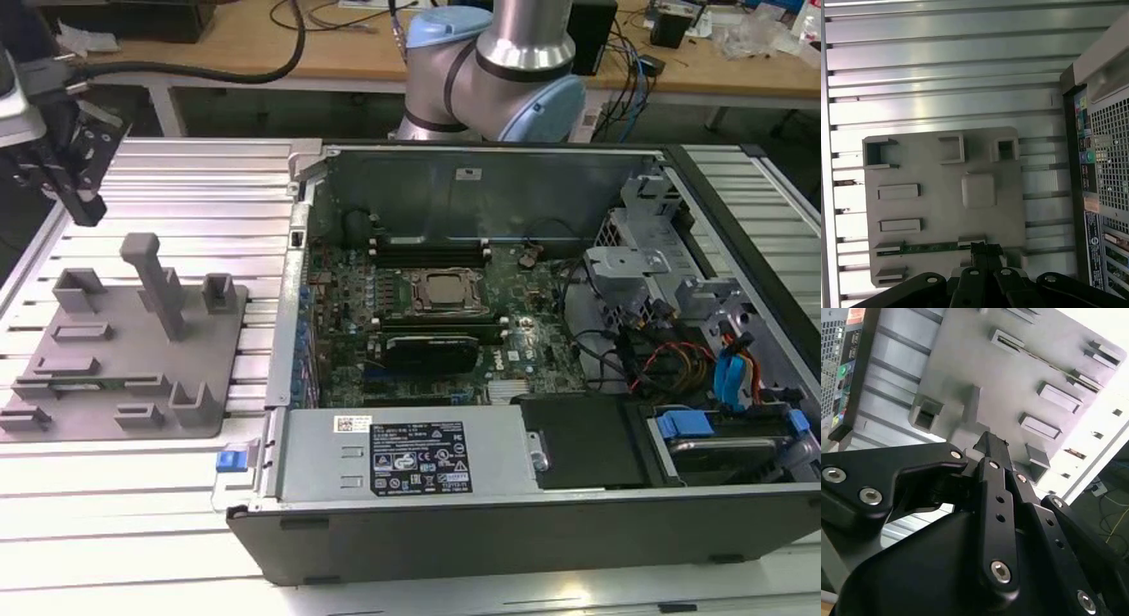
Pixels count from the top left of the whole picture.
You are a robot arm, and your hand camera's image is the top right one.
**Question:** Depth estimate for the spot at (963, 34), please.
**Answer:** 373 mm

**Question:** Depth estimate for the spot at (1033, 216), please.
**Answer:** 363 mm

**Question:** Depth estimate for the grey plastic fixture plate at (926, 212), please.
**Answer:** 349 mm

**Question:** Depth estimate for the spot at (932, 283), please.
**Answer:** 103 mm

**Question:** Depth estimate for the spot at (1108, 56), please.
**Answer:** 244 mm

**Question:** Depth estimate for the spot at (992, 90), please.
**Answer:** 371 mm

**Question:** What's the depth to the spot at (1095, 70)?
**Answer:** 271 mm

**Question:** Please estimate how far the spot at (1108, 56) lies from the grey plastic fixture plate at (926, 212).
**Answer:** 281 mm

